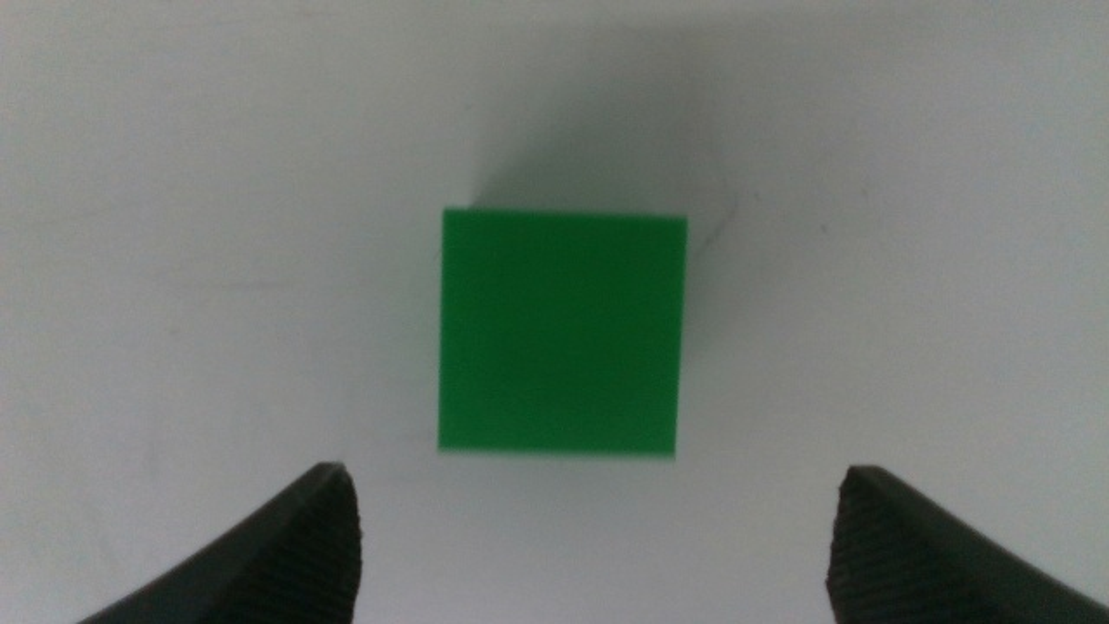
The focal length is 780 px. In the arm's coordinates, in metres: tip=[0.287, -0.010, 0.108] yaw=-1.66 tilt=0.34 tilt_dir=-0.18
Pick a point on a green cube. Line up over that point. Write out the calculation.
Green cube: pixel (560, 330)
Going straight down, the gripper lands at: (577, 473)
Offset right in the image ≈ -0.004 m
Offset up in the image ≈ 0.029 m
Image right, in the arm's axes = (cos(yaw), sin(yaw)) = (cos(-1.66), sin(-1.66)) = (-0.089, -0.996)
Image up, in the arm's axes = (-sin(yaw), cos(yaw)) = (0.996, -0.089)
Move = offset right * image right + offset up * image up = -0.004 * (-0.089, -0.996) + 0.029 * (0.996, -0.089) = (0.029, 0.001) m
Target = tip + move = (0.287, -0.010) + (0.029, 0.001) = (0.316, -0.009) m
Distance to move = sqrt(0.029^2 + 0.001^2) = 0.029 m
Lined up to begin with (within 0.02 m)? 0.029 >= 0.02, so no
